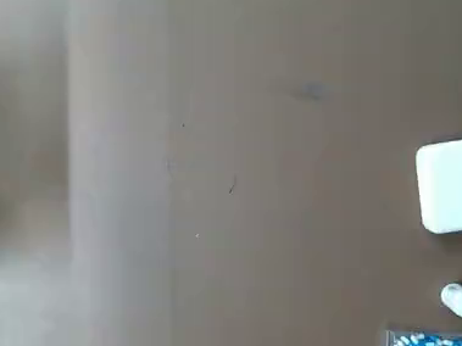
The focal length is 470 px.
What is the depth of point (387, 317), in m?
0.621
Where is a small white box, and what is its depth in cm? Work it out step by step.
Position in the image: (451, 167)
Endpoints: (448, 142), (457, 230)
Apparent size = sqrt((457 - 448)^2 + (230 - 142)^2) = 88 px
True size ≈ 10.7 cm
Distance from the camera = focal length * true size / apparent size = 470 * 10.7 / 88 = 57.1 cm
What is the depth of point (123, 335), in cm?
63.6
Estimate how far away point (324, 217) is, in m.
0.606
